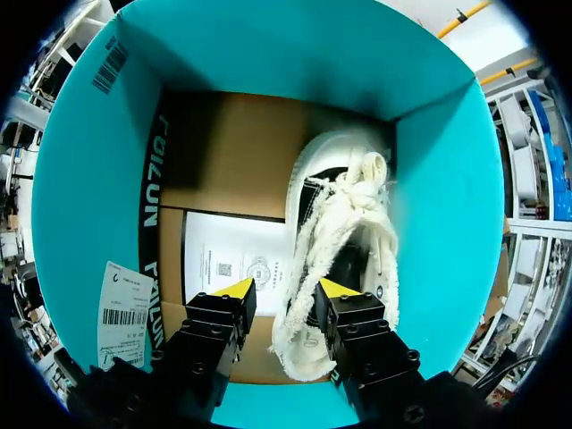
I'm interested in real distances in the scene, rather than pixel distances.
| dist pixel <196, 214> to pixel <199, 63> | 6 inches |
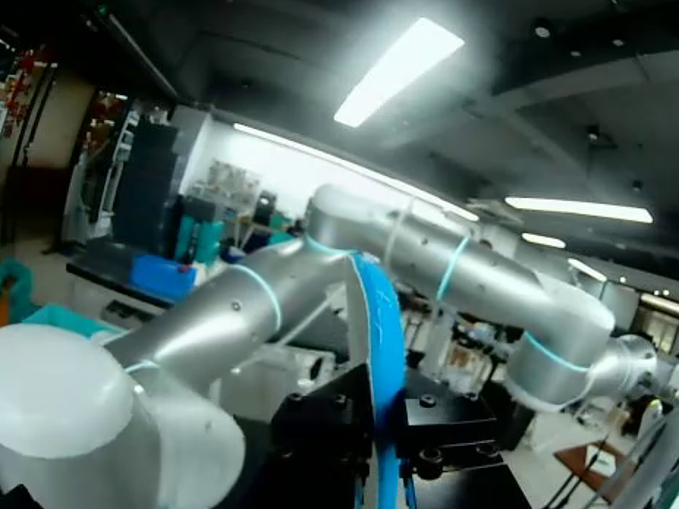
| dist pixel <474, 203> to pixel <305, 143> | 123 inches |
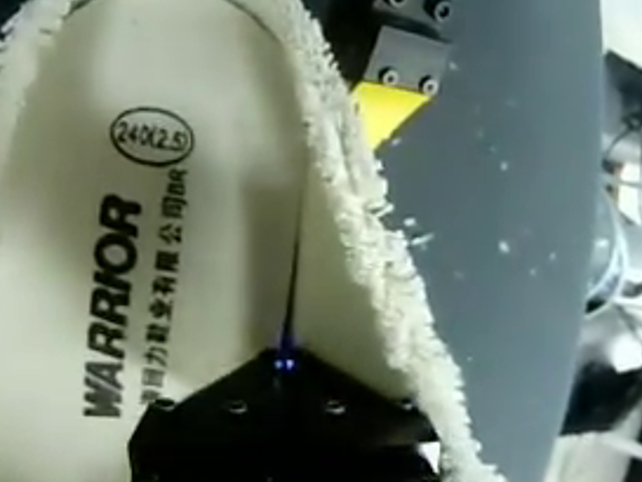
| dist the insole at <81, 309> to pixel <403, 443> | 3 inches |
